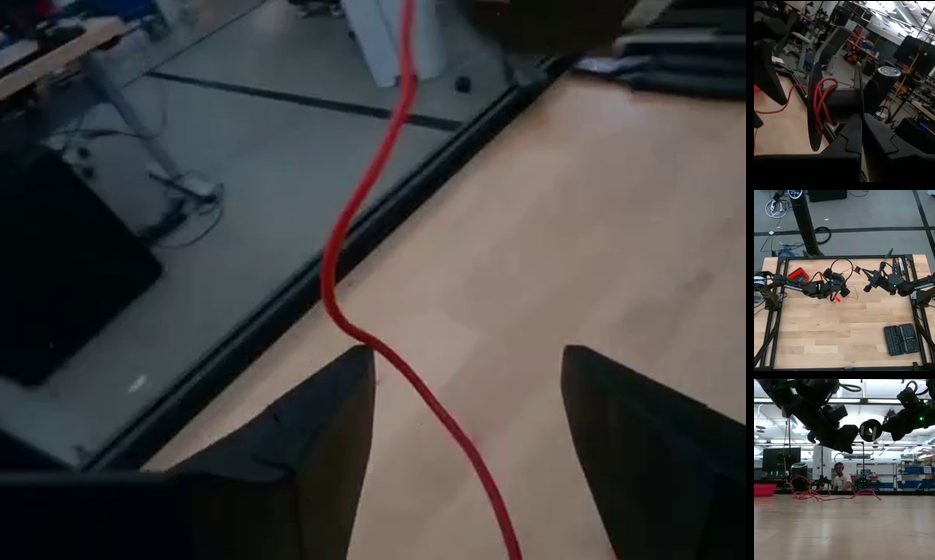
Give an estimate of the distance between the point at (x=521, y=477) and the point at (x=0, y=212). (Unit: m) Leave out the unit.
1.82
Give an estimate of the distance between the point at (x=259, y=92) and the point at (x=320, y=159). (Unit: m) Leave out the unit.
1.16
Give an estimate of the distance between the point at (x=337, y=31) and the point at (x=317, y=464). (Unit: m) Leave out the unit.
3.66
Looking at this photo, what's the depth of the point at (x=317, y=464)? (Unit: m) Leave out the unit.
0.07
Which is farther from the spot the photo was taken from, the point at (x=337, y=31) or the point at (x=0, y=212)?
point at (x=337, y=31)
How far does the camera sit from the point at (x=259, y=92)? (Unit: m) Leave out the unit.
3.08
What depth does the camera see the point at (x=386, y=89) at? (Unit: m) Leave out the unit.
2.46
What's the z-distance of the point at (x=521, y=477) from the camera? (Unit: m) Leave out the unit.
0.22
